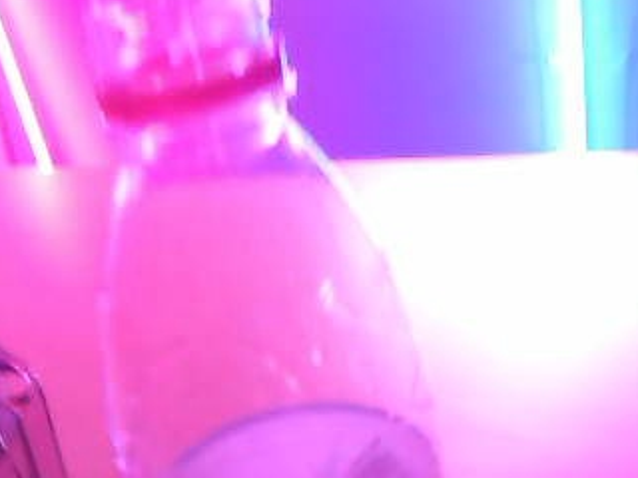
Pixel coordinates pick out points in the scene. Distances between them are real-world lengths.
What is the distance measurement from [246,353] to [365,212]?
56.0 cm

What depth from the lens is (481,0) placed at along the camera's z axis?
1.906 metres

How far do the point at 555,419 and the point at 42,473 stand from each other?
22.6 cm

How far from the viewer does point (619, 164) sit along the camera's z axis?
0.702 metres

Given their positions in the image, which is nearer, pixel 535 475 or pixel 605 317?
pixel 535 475

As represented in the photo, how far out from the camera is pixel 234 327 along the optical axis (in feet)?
0.502

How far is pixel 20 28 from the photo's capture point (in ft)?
8.229

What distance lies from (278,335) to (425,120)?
6.411 ft

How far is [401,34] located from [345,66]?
0.157 meters

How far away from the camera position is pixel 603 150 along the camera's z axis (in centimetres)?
191.8

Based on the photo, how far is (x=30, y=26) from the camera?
8.164ft

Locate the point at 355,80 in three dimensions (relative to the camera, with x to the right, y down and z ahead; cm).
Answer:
(8.2, -35.9, 211.1)

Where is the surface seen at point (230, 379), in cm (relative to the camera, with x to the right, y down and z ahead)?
(-1.5, 2.4, 15.4)

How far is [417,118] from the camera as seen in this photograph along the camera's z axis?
2.078 metres

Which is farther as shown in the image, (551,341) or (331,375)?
(551,341)

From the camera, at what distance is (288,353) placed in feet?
0.508

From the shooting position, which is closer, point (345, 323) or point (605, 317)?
point (345, 323)

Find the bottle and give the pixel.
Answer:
(276,439)
